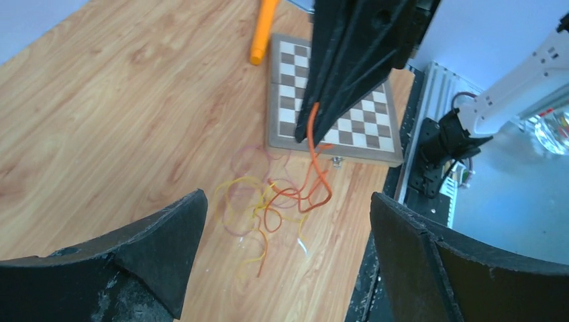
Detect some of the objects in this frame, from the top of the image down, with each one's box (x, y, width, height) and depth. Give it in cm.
1. orange stick: [250, 0, 30, 65], 62.1 cm
2. pink string: [223, 146, 75, 91], 50.9 cm
3. yellow string: [213, 176, 49, 49], 52.6 cm

